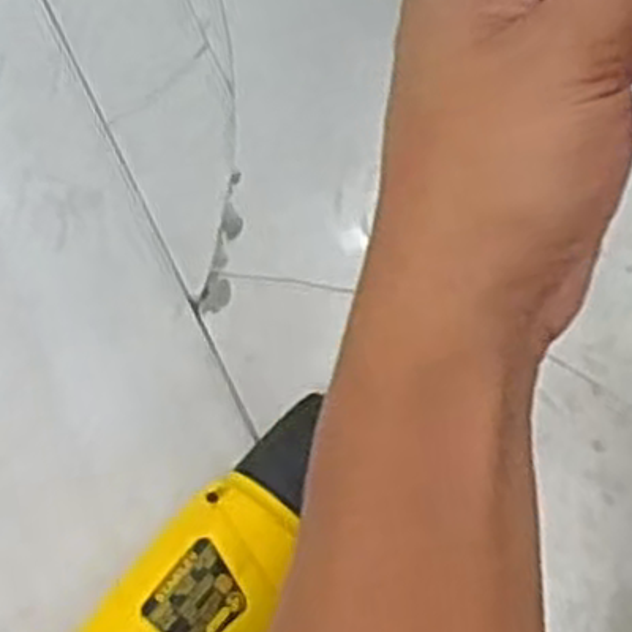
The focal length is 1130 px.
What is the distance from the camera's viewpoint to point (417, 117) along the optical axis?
10.57 inches

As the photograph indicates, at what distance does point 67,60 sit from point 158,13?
69 millimetres

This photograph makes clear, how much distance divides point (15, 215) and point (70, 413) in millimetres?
132

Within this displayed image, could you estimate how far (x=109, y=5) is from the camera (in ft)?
2.42

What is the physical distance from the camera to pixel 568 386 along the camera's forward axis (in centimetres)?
63.3

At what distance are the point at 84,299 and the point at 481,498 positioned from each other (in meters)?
0.45

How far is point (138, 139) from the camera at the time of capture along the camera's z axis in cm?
70.4

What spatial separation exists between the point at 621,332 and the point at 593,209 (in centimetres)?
40.1

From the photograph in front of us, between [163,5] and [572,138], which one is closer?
[572,138]

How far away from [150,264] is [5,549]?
0.595 feet

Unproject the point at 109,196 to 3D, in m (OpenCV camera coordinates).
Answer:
(-0.128, -0.074, 0.689)

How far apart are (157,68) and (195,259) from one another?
0.460 feet

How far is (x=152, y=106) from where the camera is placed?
0.71 metres

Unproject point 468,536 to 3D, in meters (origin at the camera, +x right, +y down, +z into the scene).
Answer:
(0.033, 0.048, 0.254)

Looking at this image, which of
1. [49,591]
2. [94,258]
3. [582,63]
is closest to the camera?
[582,63]

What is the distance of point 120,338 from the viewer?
25.97 inches

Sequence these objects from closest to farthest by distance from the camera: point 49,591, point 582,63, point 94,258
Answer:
point 582,63 → point 49,591 → point 94,258

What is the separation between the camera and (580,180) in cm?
25.4

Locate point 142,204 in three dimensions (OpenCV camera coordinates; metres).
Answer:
(-0.107, -0.069, 0.687)

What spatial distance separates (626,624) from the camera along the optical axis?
0.60 m

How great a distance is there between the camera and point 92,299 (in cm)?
66.9

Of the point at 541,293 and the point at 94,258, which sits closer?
the point at 541,293

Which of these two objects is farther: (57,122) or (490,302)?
(57,122)
